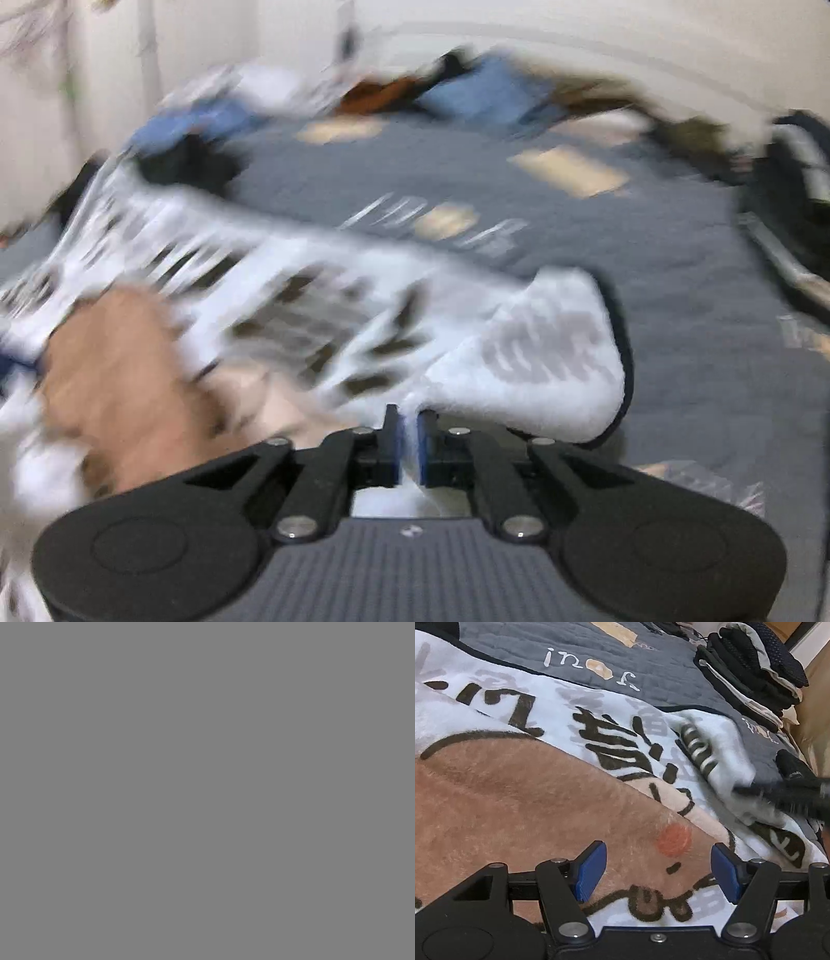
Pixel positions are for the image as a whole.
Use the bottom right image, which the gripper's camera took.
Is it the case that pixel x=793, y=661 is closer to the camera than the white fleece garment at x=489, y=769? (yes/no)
no
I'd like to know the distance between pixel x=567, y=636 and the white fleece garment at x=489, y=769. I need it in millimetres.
444 millimetres
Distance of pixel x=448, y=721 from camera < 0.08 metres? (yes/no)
no
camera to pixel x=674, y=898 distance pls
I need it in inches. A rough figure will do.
9 inches
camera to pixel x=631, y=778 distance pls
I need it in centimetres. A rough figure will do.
30 centimetres
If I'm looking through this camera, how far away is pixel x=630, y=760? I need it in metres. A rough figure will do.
0.35 metres
